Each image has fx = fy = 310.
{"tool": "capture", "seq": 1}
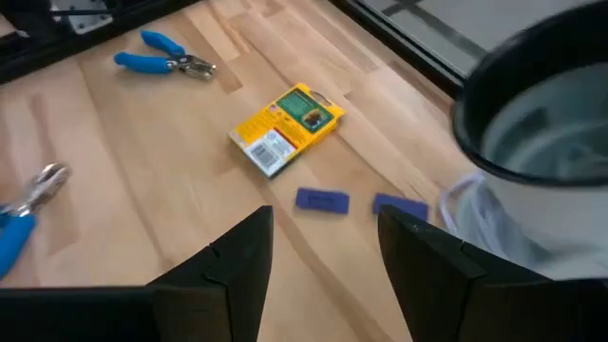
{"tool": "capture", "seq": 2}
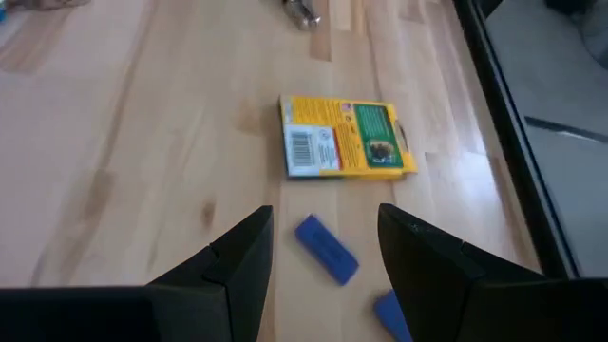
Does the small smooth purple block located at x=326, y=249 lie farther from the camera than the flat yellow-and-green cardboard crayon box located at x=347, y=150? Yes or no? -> No
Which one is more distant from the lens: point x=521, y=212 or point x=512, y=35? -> Point x=512, y=35 is farther.
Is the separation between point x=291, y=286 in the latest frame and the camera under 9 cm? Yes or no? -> No
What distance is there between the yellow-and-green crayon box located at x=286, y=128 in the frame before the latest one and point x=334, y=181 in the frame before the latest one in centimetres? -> Approximately 8.0 cm.
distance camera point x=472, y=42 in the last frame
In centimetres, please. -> Around 38.6 cm.
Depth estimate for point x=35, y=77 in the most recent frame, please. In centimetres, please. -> 21.5 cm or so.
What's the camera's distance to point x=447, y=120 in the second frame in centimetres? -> Around 31.6 cm.
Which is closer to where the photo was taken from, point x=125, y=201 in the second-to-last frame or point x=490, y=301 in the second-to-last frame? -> Point x=490, y=301 in the second-to-last frame is nearer the lens.
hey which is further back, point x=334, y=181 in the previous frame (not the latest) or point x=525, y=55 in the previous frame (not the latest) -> Point x=334, y=181 in the previous frame (not the latest) is deeper.
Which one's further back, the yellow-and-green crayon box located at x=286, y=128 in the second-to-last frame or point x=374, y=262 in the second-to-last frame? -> the yellow-and-green crayon box located at x=286, y=128 in the second-to-last frame
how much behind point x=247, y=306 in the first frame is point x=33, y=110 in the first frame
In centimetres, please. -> I'd say 31.6 cm.
